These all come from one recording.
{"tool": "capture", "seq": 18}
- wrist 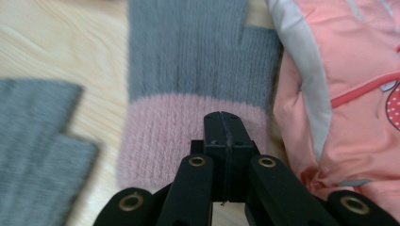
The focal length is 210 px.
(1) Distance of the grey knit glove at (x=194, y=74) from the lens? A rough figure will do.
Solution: 146 mm
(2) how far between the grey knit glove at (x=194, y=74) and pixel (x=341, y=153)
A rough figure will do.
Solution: 98 mm
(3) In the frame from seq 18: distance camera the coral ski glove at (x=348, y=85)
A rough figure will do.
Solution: 89 mm
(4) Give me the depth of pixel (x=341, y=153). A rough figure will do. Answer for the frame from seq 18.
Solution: 87 mm
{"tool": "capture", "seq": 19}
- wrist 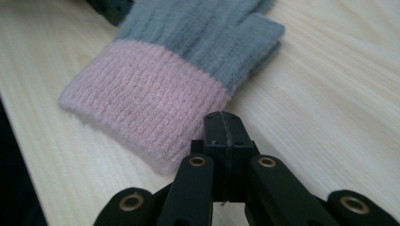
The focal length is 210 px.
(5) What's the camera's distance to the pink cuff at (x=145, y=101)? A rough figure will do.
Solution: 117 mm
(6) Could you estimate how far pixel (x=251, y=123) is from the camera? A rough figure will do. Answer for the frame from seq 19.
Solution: 129 mm
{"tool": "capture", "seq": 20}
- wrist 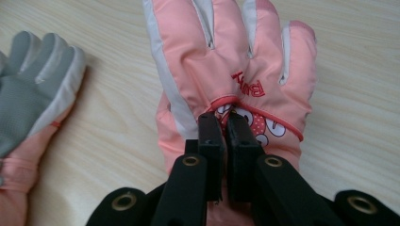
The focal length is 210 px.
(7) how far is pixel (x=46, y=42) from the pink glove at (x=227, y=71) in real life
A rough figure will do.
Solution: 217 mm
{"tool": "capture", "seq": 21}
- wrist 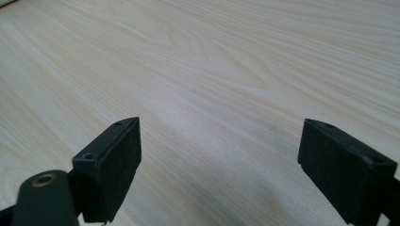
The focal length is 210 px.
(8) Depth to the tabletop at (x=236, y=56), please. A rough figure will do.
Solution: 188 mm
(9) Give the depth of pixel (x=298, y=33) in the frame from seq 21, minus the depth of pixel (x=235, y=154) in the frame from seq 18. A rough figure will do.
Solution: 126 mm
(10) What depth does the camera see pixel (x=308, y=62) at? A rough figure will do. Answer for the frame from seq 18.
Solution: 96 mm
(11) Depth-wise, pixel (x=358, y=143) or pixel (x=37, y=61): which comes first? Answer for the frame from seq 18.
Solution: pixel (x=358, y=143)
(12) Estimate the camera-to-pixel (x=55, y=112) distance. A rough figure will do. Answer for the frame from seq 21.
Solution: 166 mm
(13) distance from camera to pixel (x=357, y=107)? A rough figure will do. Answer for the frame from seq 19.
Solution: 123 mm
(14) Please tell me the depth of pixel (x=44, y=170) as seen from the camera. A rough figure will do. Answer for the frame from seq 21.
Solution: 139 mm
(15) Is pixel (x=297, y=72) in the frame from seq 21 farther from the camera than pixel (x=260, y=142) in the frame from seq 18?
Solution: yep
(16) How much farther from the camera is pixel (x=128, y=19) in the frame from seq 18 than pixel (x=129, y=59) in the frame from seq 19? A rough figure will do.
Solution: 43 mm
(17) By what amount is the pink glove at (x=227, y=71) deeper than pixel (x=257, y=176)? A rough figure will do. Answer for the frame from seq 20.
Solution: 35 mm
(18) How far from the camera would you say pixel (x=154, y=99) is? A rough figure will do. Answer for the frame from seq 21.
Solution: 167 mm
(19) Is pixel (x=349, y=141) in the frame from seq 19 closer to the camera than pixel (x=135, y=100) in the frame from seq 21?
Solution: yep
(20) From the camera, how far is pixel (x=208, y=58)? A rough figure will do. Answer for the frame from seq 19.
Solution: 132 mm
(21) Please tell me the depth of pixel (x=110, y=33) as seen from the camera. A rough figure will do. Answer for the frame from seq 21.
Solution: 219 mm
